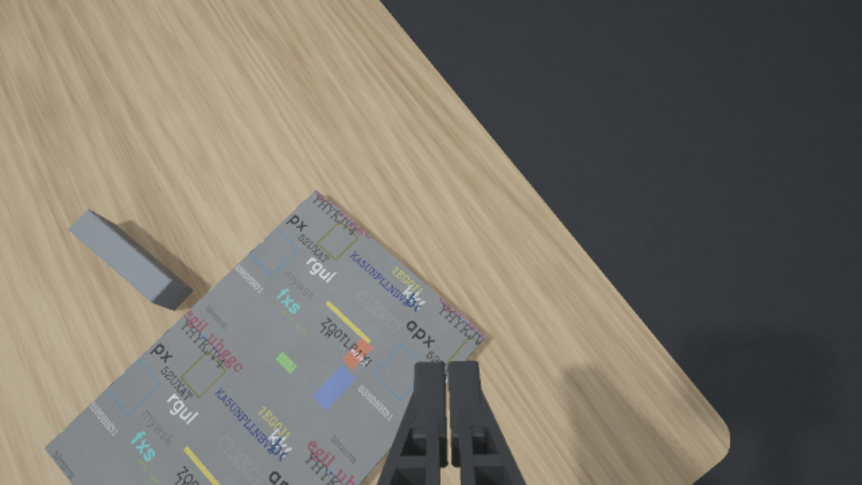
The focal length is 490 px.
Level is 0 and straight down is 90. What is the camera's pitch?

71°

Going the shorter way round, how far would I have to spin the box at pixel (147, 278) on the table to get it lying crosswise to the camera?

37°

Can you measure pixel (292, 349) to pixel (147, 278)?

0.089 m

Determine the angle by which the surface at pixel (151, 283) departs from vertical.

90°

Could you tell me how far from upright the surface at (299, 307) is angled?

90°

